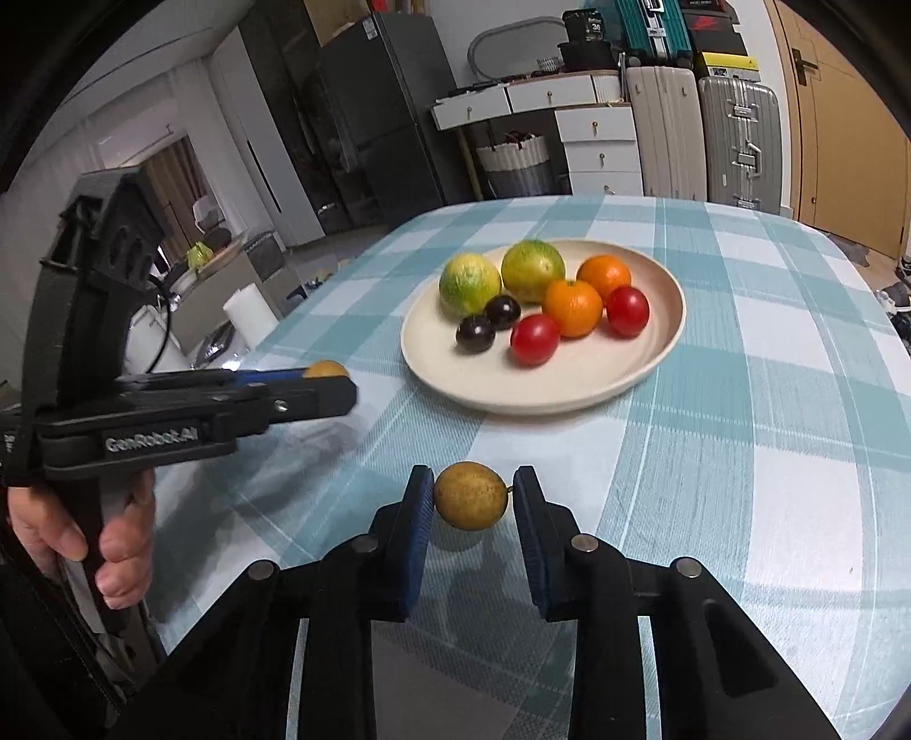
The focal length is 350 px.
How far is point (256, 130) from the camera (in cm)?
178.0
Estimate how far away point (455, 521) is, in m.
0.114
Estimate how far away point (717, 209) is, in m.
0.335
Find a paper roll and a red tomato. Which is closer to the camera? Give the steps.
Paper roll: pixel (248, 309), depth ≈ 48.9 cm
Red tomato: pixel (536, 335), depth ≈ 19.9 cm
Depths: 19.9 < 48.9
Closer to the camera: red tomato
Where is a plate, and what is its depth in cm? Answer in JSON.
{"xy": [590, 371], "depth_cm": 19.8}
